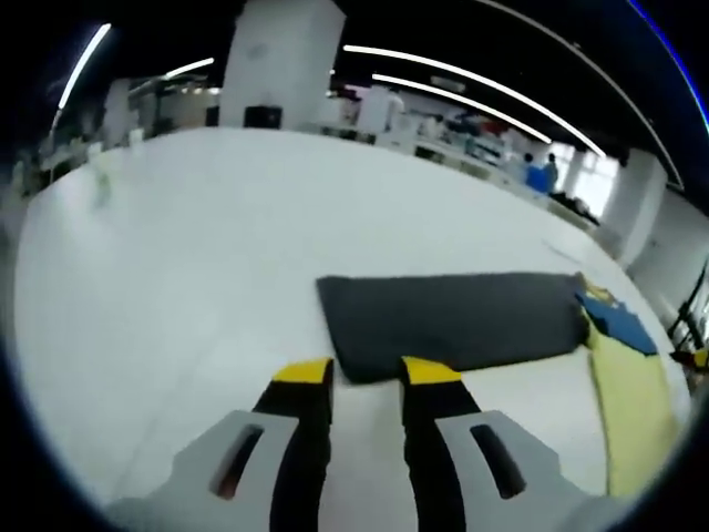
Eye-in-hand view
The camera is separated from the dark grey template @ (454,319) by seven inches.
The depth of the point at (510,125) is one hundred seventy-four inches.
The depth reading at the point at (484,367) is six inches.
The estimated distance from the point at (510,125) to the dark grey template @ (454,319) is two hundred sixty inches.
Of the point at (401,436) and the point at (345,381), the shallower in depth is the point at (401,436).
